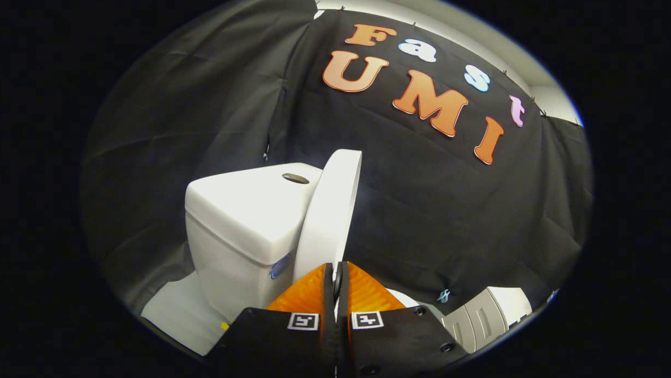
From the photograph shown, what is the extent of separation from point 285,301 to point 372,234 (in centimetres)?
106.8

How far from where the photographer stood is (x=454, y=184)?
0.901m

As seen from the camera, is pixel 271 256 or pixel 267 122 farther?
pixel 267 122

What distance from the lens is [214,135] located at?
80.4cm

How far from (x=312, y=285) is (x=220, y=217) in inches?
4.46

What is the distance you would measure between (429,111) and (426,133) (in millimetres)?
164

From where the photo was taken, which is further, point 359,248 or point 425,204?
point 359,248

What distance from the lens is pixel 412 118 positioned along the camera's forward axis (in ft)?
2.895

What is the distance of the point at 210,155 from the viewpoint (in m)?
0.830

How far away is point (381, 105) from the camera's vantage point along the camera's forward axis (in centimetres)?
91.0

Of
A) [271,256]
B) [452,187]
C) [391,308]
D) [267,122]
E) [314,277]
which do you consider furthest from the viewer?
[267,122]

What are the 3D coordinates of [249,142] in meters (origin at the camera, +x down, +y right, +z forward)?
(-0.334, -0.534, 0.986)

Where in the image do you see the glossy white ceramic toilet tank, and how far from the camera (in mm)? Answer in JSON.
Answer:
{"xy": [239, 220], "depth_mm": 143}

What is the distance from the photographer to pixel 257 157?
3.497 feet

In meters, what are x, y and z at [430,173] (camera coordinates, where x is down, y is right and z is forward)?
(-0.106, 0.550, 0.926)

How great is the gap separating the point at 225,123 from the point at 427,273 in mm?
1757

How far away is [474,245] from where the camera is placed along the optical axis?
3.015 feet

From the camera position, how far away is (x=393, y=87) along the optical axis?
33.90 inches
